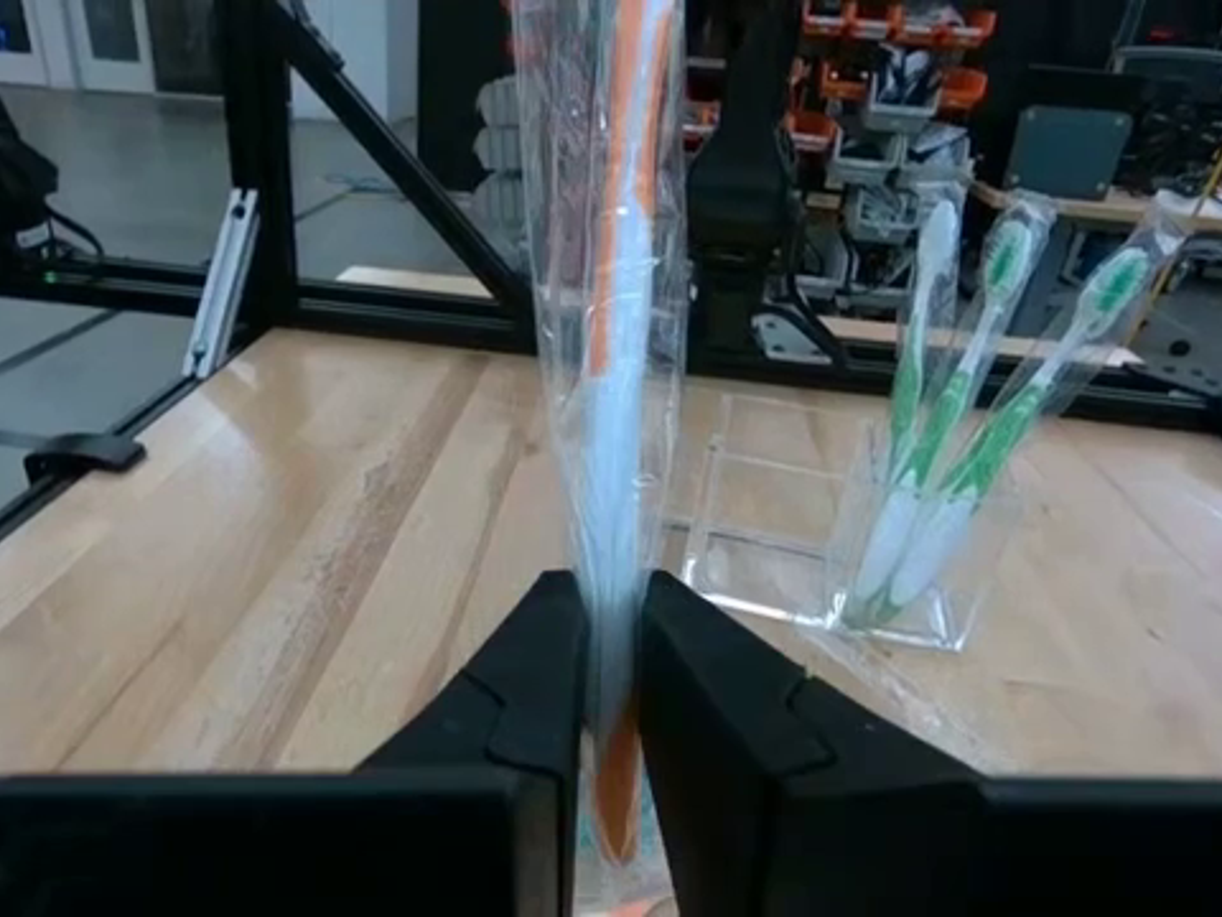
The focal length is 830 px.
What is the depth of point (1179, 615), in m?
0.395
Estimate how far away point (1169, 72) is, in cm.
194.5
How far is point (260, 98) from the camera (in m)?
0.575
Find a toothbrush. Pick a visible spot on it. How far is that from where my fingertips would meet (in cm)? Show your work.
Where the fingertips would meet: pixel (602, 604), depth ≈ 10.9 cm
Toothbrush: pixel (1116, 284), depth ≈ 33.0 cm
Forward = object depth − fingertip depth = 33.0 − 10.9 = 22.1 cm
Right of the fingertips ≈ 22.9 cm
Down from the fingertips ≈ -9.1 cm
Distance = √(forward² + right² + down²) = √(22.1² + 22.9² + (-9.1)²) = 33.1 cm
